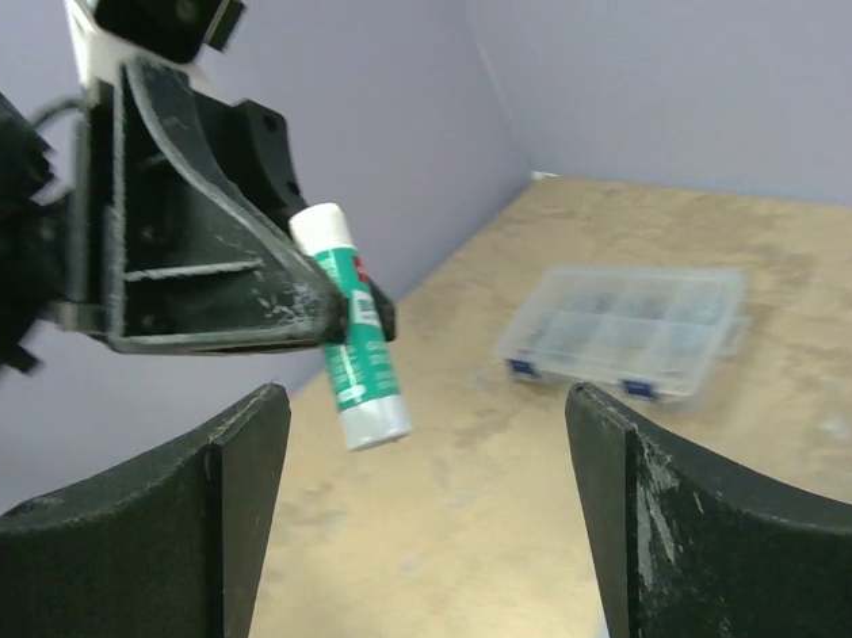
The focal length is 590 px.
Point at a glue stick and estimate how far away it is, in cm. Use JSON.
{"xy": [360, 371], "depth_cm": 16.9}
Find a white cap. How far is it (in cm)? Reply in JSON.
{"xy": [320, 233], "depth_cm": 17.9}
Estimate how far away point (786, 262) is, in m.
0.541
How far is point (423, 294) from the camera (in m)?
0.807
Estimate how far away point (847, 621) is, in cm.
6.0
